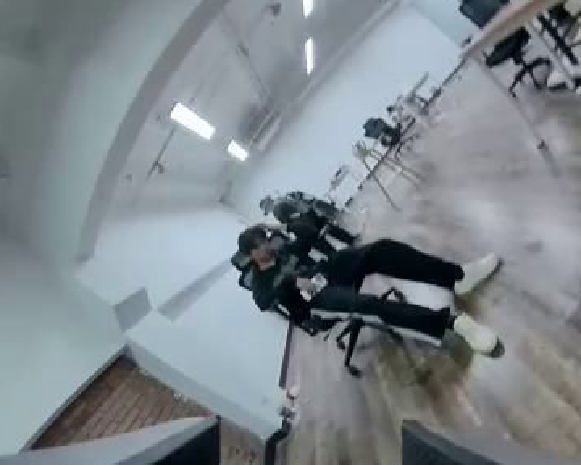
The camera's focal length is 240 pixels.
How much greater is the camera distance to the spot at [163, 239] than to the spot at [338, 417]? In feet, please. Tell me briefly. Just about 7.0 ft.
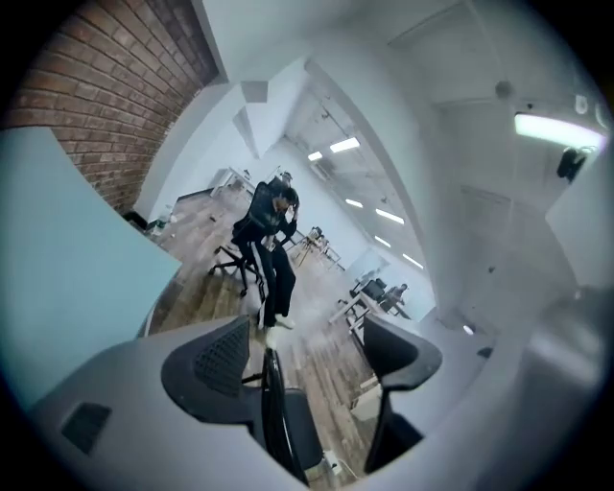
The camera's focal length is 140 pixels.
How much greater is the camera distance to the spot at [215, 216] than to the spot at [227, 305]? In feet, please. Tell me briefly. Just about 3.6 ft.
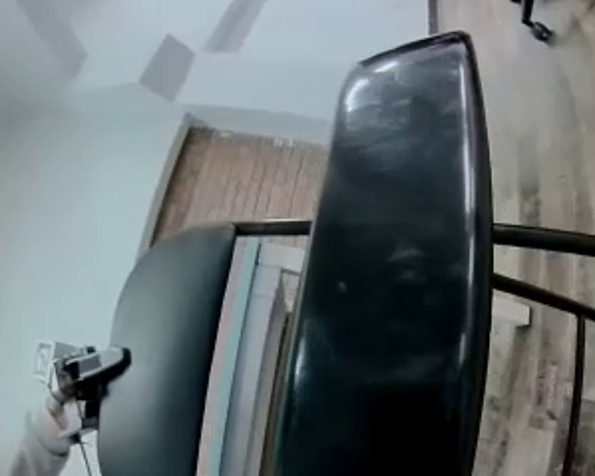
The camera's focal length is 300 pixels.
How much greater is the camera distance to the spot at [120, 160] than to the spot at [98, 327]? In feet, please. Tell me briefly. Just about 1.1 ft.
